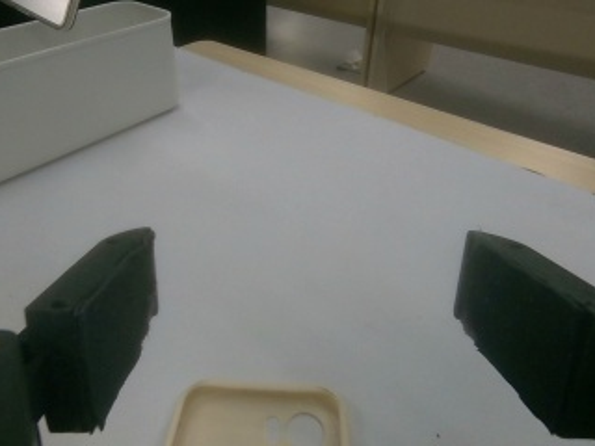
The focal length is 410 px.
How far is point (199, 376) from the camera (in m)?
0.215
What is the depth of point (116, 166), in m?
0.363
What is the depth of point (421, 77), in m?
2.189
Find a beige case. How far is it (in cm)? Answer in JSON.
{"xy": [229, 413], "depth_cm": 19.7}
